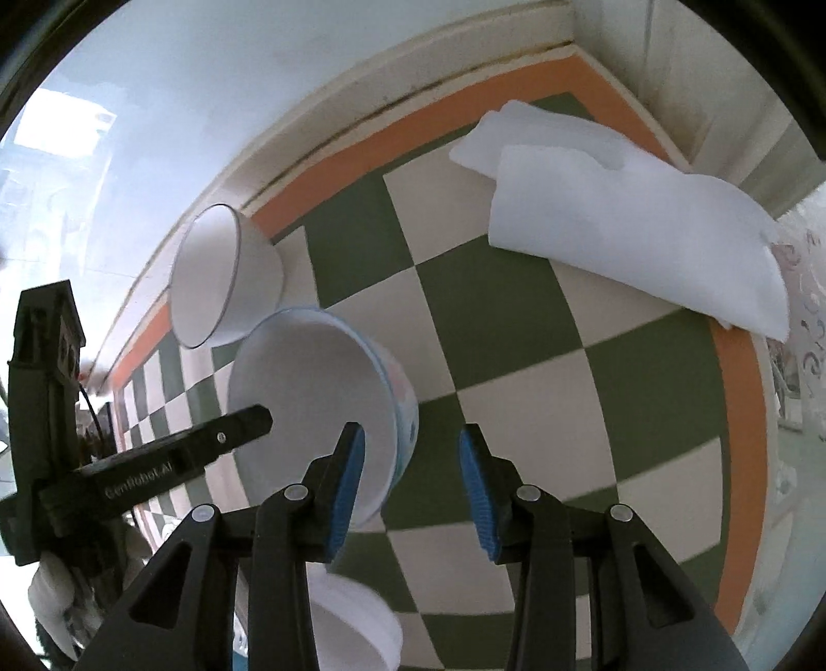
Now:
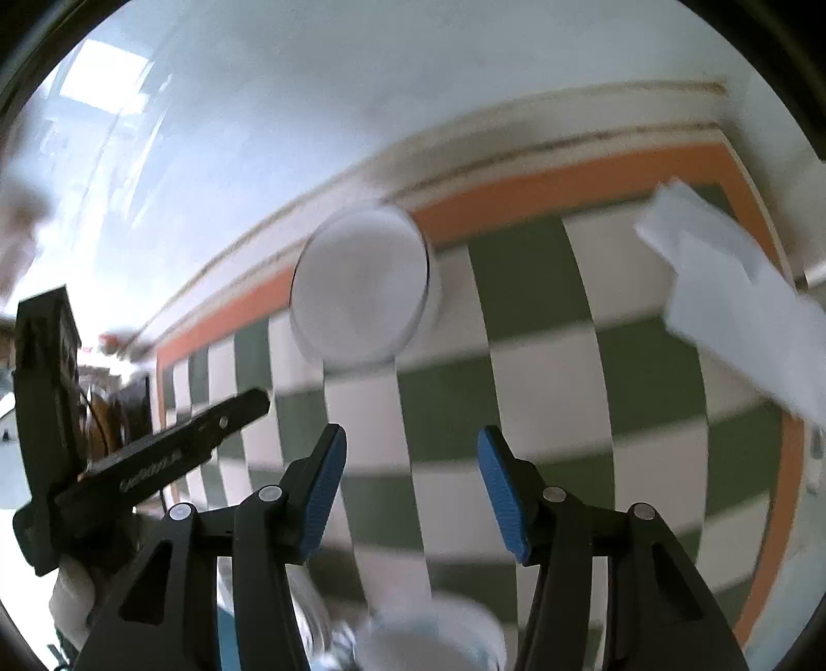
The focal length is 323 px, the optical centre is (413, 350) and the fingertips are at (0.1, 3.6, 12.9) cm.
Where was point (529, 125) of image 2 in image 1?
[346, 98]
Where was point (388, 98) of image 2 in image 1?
[220, 108]
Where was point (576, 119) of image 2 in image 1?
[396, 78]
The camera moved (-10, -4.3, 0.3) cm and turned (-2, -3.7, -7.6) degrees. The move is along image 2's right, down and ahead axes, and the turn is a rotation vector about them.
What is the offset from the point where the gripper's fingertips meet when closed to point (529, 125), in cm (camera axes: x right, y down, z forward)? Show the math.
In image 1: (346, 98)
Lens distortion: too large to triangulate
Estimated depth ≈ 18.2 cm
Right of the camera ≈ 8.6 cm
Down from the camera ≈ -16.5 cm
Offset = (right, down, depth) - fingertips = (8.6, -16.5, 18.2) - (0.1, 3.6, 12.9) = (8.5, -20.1, 5.3) cm
Between the fingers? no
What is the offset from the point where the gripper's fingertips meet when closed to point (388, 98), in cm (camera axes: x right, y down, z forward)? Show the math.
In image 1: (220, 108)
Lens distortion: too large to triangulate
Estimated depth ≈ 15.6 cm
Right of the camera ≈ -1.5 cm
Down from the camera ≈ -15.8 cm
Offset = (right, down, depth) - fingertips = (-1.5, -15.8, 15.6) - (0.1, 3.6, 12.9) = (-1.6, -19.4, 2.7) cm
Between the fingers? no
